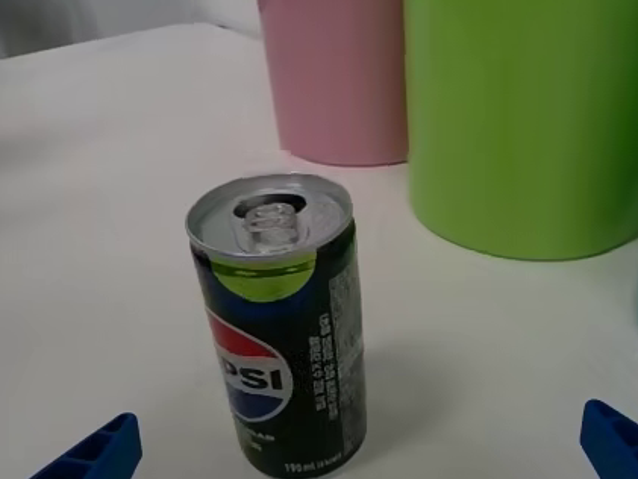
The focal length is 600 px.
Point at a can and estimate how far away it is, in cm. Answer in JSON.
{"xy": [281, 325], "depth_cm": 17.9}
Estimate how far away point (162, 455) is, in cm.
23.8
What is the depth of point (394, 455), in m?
0.23
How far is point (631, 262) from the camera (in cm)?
33.4
